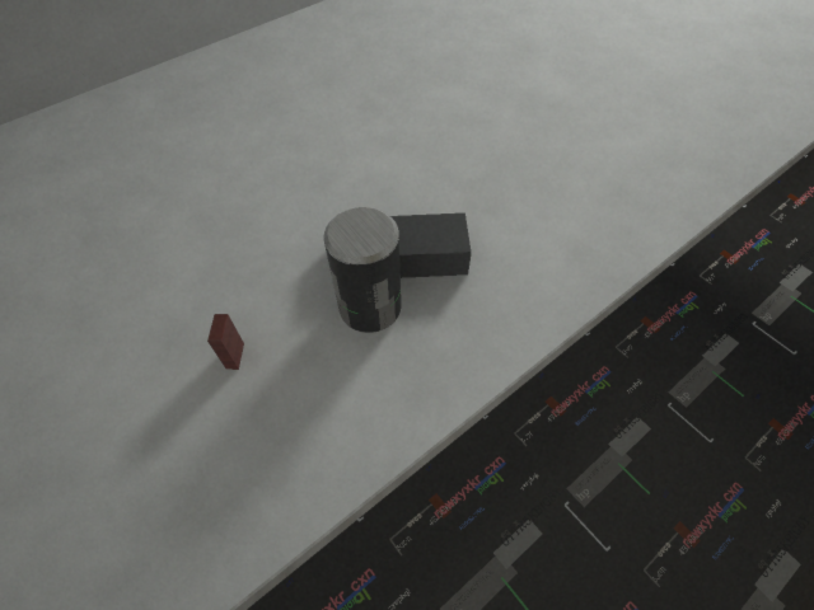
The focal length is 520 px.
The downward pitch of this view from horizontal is 56 deg.
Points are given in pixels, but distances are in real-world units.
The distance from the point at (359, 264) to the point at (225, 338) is 0.15 m.
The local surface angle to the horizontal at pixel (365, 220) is 0 deg.
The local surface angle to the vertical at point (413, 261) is 2 deg.
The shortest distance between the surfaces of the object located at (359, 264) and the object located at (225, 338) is 0.10 m.
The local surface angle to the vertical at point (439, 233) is 90 deg.
